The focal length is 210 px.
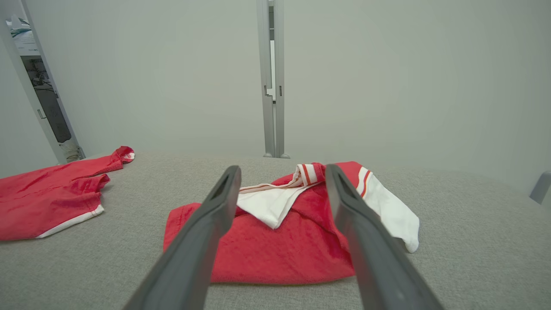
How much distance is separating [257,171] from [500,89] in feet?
2.52

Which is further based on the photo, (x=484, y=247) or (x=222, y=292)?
(x=484, y=247)

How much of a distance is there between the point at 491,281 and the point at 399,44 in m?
0.63

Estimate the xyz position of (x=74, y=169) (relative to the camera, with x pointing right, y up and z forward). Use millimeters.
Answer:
(-462, -33, 474)

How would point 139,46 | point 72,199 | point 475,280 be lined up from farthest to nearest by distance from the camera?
point 139,46 > point 72,199 > point 475,280

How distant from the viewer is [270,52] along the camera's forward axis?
28.04 inches

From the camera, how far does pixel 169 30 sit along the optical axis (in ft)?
2.43

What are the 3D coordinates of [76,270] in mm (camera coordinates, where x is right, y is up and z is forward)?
(-246, -142, 250)

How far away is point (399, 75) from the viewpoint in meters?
0.66

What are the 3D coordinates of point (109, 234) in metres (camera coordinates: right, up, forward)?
(-0.238, -0.114, 0.298)

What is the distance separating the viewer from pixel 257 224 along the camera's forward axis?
24.6 centimetres

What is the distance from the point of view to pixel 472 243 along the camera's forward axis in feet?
0.87

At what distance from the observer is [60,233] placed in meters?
0.30

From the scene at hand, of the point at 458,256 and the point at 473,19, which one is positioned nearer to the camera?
the point at 458,256

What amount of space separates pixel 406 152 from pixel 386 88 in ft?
0.78

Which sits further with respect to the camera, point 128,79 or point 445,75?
point 128,79

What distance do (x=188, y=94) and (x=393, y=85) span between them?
727mm

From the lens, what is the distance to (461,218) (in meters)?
0.31

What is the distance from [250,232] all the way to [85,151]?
125.2 centimetres

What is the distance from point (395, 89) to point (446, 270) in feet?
1.93

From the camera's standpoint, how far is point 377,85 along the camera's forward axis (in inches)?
26.85

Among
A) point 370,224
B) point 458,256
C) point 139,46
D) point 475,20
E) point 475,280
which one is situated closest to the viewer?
point 370,224

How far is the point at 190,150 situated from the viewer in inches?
36.26
